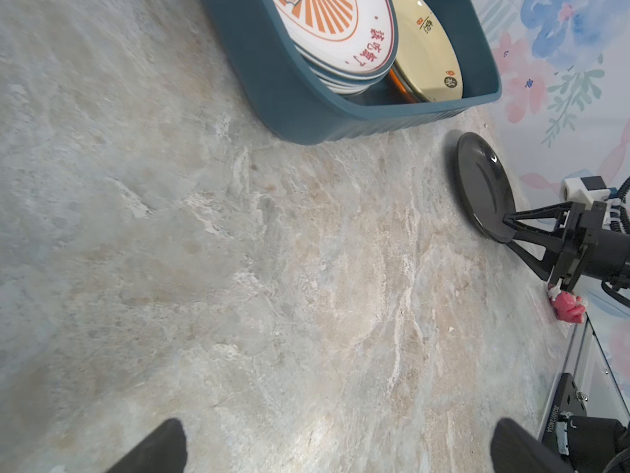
- Quick sanity check: is the pale yellow plate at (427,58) closer than 30 cm to the end effector tips? Reply YES or NO.
- NO
